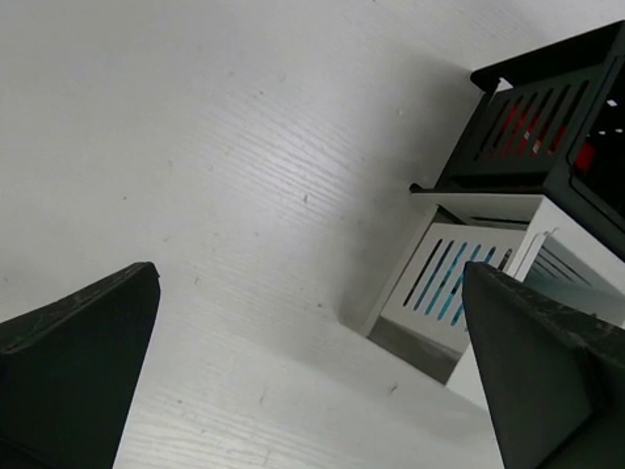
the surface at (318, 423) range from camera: 35.7 centimetres.
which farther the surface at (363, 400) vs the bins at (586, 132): The surface at (363, 400).
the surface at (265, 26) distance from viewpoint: 32.6 centimetres.
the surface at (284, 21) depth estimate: 33.0 centimetres.
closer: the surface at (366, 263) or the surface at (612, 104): The surface at (612, 104).
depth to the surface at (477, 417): 40.4 centimetres.
